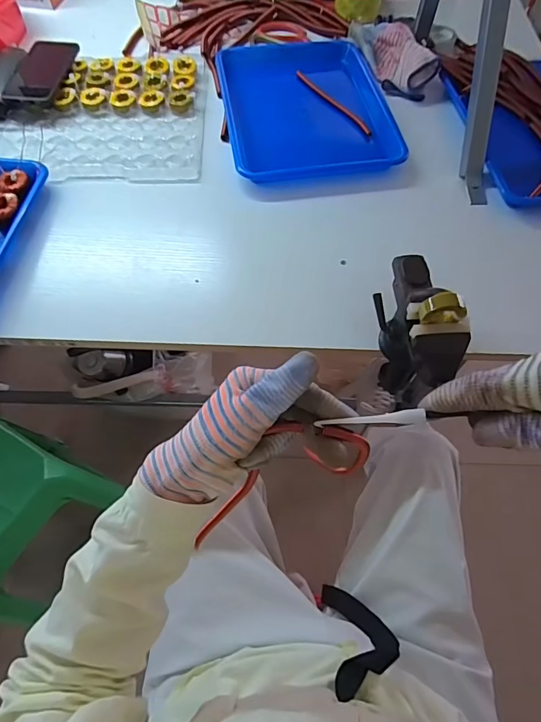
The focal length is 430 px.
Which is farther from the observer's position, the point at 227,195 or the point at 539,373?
the point at 227,195

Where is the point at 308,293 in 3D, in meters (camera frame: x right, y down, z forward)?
(0.047, -0.084, 0.535)

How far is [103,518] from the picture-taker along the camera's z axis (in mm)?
310

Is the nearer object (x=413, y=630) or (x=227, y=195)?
(x=413, y=630)

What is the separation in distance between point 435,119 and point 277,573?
71.1 cm

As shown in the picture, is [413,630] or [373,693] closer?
[373,693]

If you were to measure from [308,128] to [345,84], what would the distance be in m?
0.119

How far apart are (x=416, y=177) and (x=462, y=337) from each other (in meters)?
0.341

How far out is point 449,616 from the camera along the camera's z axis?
489mm

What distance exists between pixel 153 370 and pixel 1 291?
43.0cm

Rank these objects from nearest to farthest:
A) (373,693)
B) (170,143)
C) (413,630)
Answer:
(373,693)
(413,630)
(170,143)

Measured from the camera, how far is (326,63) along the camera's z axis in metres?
0.740

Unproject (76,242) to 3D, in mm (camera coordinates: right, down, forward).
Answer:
(-252, -154, 562)

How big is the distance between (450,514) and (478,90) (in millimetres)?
548

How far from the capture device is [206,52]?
2.450 feet

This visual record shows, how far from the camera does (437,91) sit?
70.8 cm

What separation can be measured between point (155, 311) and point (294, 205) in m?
0.251

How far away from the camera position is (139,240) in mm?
566

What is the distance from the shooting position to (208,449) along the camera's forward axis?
27.9 cm

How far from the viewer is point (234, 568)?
0.555 metres

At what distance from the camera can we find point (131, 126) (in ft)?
2.184

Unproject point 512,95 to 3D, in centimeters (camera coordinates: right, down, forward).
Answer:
(38.7, -42.4, 69.1)

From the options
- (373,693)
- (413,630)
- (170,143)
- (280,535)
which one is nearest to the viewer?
(373,693)
